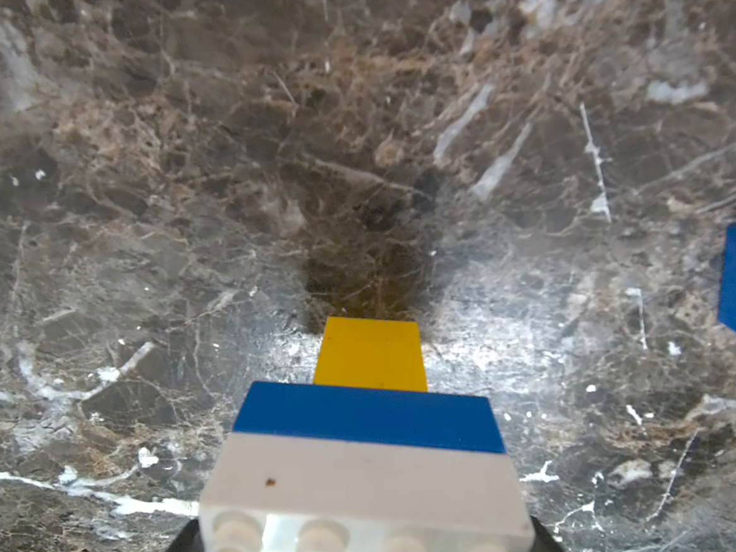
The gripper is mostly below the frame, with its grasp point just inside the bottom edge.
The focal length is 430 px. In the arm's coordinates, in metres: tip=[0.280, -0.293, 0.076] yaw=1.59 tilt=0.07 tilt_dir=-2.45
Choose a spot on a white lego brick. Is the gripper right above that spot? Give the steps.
White lego brick: at (361, 509)
Spot straight below the gripper: (359, 543)
Error right in the image ≈ 0.001 m
Error up in the image ≈ 0.017 m
Image right, in the arm's axes = (cos(yaw), sin(yaw)) = (cos(1.59), sin(1.59)) = (-0.019, 1.000)
Image up, in the arm's axes = (-sin(yaw), cos(yaw)) = (-1.000, -0.019)
Move = error right · image right + error up · image up = 0.001 · (-0.019, 1.000) + 0.017 · (-1.000, -0.019) = (-0.017, 0.001) m
Goal = tip + move = (0.280, -0.293) + (-0.017, 0.001) = (0.263, -0.292) m
Distance to move = √((-0.017)² + 0.001²) = 0.017 m
Lined up (within 0.02 m)? 0.017 < 0.02, so yes
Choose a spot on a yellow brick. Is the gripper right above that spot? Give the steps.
Yellow brick: at (370, 356)
Spot straight below the gripper: (359, 543)
Error right in the image ≈ 0.001 m
Error up in the image ≈ 0.017 m
Image right, in the arm's axes = (cos(yaw), sin(yaw)) = (cos(1.59), sin(1.59)) = (-0.019, 1.000)
Image up, in the arm's axes = (-sin(yaw), cos(yaw)) = (-1.000, -0.019)
Move = error right · image right + error up · image up = 0.001 · (-0.019, 1.000) + 0.017 · (-1.000, -0.019) = (-0.017, 0.001) m
Goal = tip + move = (0.280, -0.293) + (-0.017, 0.001) = (0.263, -0.292) m
Distance to move = √((-0.017)² + 0.001²) = 0.017 m
Lined up (within 0.02 m)? 0.017 < 0.02, so yes
